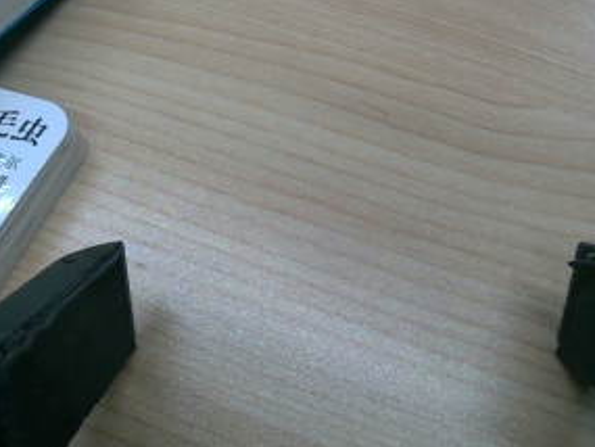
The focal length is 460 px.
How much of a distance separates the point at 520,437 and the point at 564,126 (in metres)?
0.081

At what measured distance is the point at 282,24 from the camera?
0.463ft

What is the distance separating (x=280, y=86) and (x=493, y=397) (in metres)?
0.095

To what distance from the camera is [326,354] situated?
0.095 m

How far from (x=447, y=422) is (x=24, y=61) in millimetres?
150

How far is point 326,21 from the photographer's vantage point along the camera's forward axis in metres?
0.141

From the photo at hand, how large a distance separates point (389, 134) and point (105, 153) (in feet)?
0.246

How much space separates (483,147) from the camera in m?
0.118

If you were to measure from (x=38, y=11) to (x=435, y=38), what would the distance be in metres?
0.126

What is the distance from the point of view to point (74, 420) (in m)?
0.067

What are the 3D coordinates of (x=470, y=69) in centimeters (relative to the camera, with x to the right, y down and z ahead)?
(5.0, -4.4, 13.0)

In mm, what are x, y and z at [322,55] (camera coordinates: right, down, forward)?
(7, -50, 134)

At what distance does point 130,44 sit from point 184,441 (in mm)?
113

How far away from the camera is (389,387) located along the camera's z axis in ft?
0.300

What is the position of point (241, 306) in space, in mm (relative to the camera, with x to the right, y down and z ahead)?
(-12, 18, 100)

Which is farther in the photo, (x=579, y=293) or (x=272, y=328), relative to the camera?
(x=272, y=328)

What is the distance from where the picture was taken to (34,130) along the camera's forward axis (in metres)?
0.110

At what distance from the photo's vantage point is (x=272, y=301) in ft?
0.329

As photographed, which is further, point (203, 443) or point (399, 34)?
point (399, 34)

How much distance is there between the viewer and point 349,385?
0.301ft

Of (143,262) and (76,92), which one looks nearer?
(143,262)

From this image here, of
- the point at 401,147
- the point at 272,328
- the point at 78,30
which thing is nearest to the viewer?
the point at 272,328

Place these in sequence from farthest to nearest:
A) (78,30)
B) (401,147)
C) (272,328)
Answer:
(78,30) → (401,147) → (272,328)
